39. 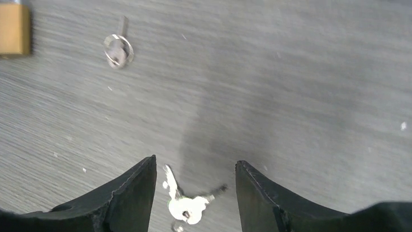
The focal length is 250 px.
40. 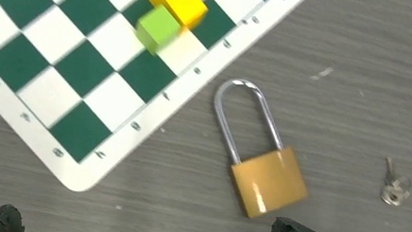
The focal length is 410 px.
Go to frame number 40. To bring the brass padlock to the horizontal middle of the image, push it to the left.
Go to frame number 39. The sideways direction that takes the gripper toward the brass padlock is left.
